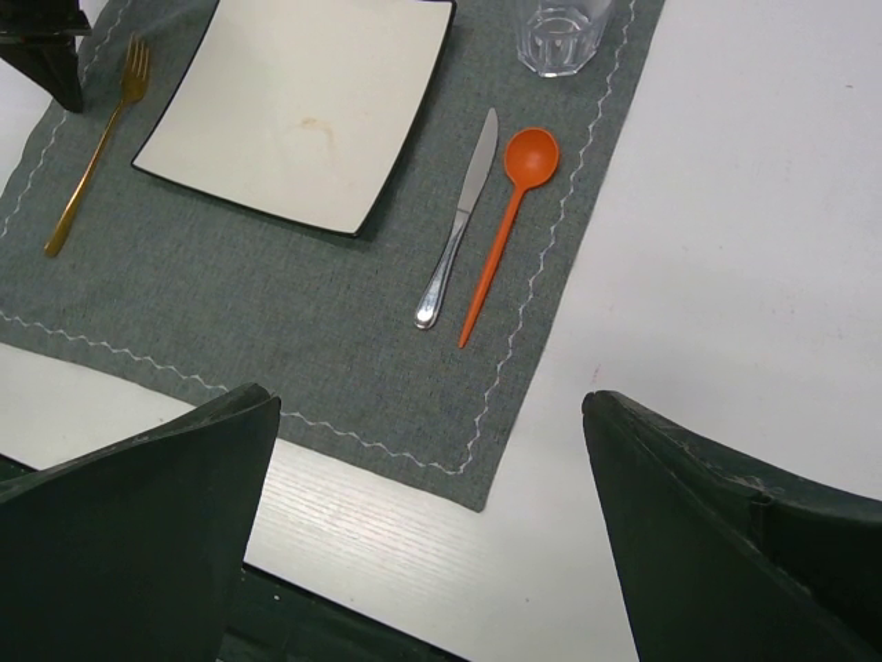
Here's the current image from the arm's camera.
Check whether the knife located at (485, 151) sits less than 510mm away from the jaw tips. Yes or no? Yes
How far left or right should I steer the arm to line up with the placemat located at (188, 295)? A rough figure will do. Left by 201mm
Which direction and how far sideways to align the fingertips with the orange spoon? A rough figure will do. Right by 73mm
